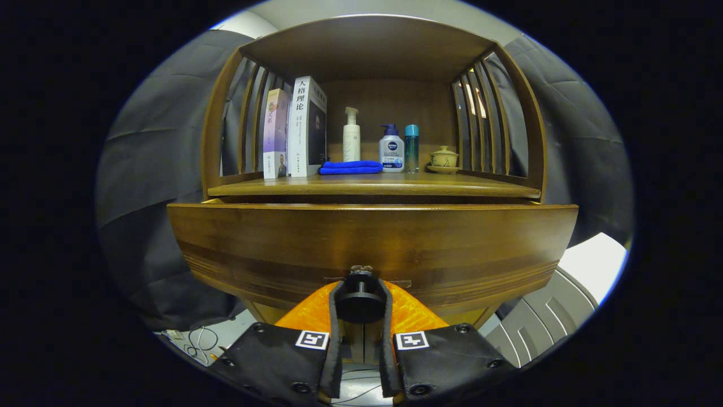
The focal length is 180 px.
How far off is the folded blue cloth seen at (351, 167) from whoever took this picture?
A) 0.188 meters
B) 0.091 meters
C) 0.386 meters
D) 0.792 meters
C
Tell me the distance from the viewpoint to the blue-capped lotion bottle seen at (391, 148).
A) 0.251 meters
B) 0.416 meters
B
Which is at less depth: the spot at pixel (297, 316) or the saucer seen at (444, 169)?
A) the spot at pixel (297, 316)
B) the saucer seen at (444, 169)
A
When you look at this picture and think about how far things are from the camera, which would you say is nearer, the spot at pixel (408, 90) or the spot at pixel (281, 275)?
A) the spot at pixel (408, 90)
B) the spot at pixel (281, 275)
B
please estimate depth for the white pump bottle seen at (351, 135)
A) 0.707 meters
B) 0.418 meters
B
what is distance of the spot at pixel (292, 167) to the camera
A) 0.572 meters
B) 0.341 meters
B
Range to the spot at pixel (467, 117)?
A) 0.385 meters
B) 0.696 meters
A
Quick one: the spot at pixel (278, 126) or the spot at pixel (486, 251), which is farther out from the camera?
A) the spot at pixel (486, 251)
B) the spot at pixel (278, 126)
B
